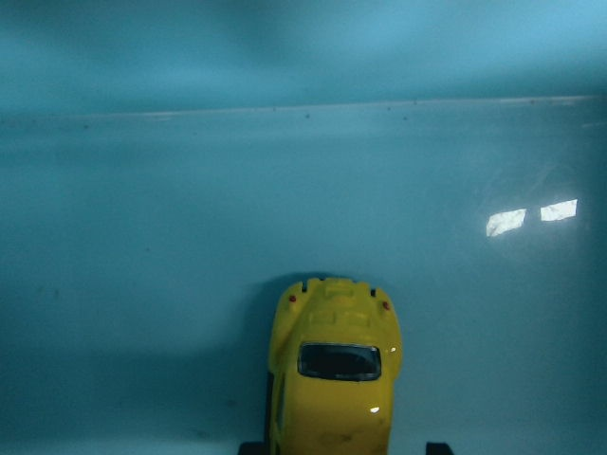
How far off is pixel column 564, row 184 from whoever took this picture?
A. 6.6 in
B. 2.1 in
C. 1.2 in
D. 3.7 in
A
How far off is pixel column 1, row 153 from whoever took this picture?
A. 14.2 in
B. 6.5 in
B
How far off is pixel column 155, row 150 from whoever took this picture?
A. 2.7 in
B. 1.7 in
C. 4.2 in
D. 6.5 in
D
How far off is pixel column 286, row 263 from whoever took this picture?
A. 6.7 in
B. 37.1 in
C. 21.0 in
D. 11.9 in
A
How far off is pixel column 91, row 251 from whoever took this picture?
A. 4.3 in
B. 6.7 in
B
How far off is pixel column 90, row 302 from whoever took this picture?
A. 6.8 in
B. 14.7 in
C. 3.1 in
A
